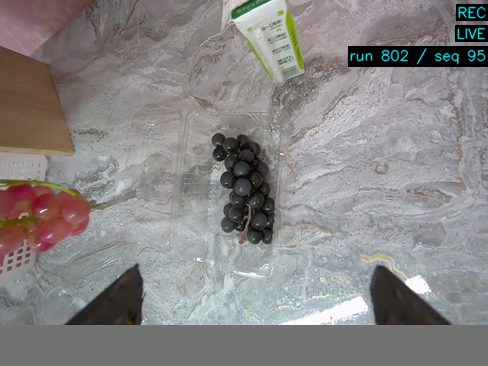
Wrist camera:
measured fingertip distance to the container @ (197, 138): 27.3 cm
